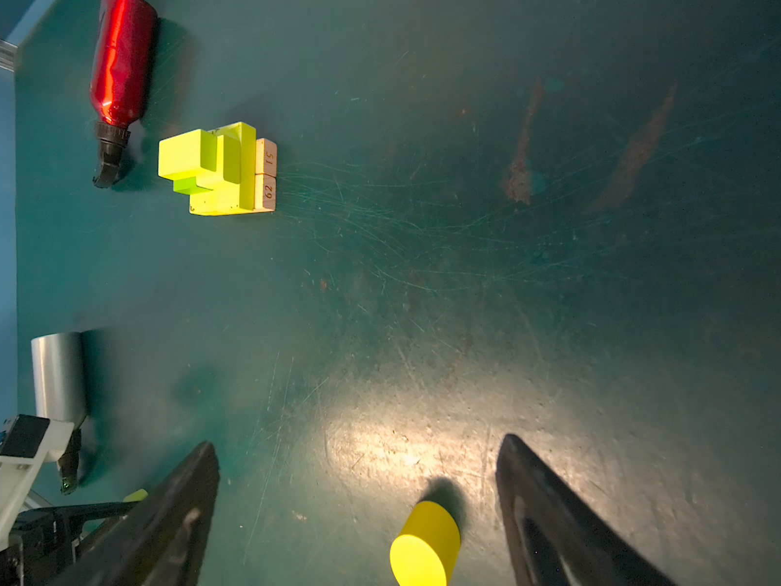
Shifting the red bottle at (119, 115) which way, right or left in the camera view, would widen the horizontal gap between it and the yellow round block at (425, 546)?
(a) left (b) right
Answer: (a) left
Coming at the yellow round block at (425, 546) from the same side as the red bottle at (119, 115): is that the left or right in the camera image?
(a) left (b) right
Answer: (a) left
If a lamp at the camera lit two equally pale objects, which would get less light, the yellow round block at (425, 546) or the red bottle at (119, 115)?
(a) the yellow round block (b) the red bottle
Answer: (b) the red bottle
